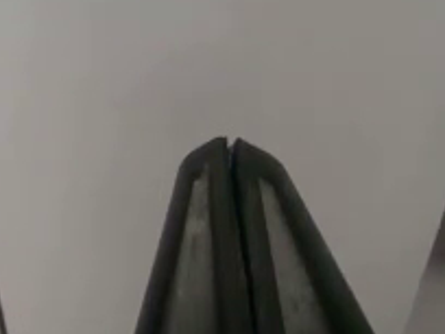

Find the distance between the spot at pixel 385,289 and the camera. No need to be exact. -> I'd say 0.47 m.
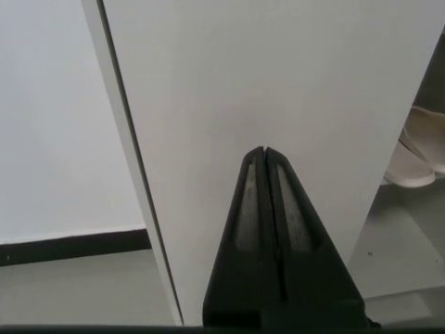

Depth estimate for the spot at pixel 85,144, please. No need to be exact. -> It's about 0.61 m away.
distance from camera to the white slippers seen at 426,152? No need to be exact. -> Roughly 0.47 m.
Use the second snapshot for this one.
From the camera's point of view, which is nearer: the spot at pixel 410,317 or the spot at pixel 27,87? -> The spot at pixel 27,87.
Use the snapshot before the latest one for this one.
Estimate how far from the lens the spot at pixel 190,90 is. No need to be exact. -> Depth: 0.36 m.
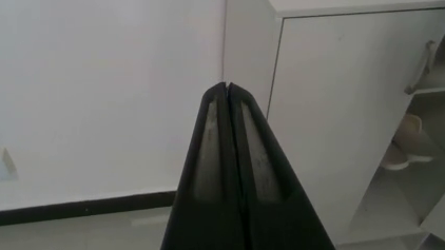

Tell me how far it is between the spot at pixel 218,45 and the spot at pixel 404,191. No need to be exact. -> It's about 0.70 m.
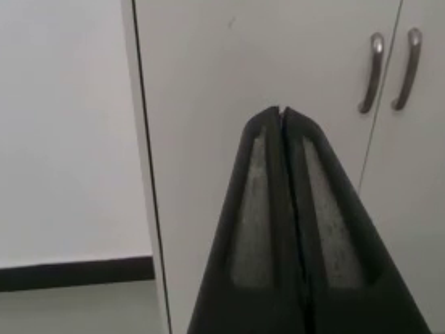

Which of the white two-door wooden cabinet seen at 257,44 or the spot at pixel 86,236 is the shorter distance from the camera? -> The white two-door wooden cabinet seen at 257,44 is in front.
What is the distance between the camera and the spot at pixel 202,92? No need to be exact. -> Depth: 0.57 m.
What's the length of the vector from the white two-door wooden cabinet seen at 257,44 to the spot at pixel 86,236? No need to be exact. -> About 0.69 m apart.
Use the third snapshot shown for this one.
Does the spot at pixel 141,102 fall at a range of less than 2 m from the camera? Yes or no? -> yes
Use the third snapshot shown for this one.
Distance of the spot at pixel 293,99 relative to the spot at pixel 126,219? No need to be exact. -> Around 0.74 m.
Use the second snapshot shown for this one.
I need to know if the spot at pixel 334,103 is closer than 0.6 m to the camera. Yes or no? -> yes
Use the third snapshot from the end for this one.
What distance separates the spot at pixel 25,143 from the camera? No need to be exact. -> Roughly 0.59 m.
